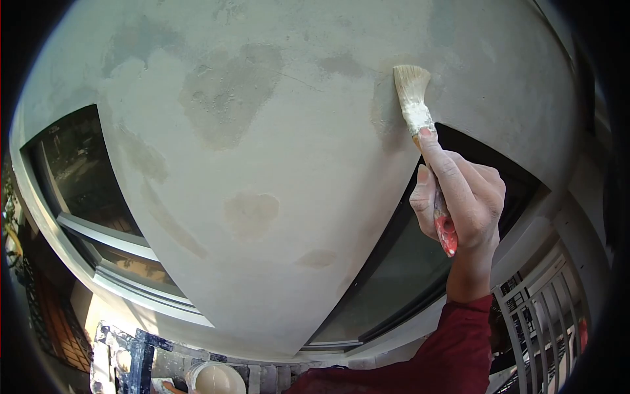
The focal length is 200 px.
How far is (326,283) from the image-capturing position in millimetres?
409

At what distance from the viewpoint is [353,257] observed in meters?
0.351

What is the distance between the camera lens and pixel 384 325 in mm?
1105

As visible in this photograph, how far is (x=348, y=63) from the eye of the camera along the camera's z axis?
154 millimetres

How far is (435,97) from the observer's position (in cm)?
17.0

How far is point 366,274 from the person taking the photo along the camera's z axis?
526 millimetres

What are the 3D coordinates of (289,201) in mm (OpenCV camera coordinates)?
(-29, -1, 259)

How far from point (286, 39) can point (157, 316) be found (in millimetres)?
1425

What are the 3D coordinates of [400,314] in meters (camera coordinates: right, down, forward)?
(0.529, 0.669, 0.984)

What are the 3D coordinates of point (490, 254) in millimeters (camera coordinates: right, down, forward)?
(209, 61, 160)

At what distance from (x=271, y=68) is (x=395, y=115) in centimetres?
13.4

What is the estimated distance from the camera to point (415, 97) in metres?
0.162

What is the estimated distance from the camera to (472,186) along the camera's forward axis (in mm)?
119

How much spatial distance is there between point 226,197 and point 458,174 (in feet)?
0.839

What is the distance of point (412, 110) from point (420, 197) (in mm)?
86

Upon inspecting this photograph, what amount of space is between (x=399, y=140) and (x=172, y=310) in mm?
1122

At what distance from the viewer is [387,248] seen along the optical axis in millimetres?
437

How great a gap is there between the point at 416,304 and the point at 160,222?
1.156 meters
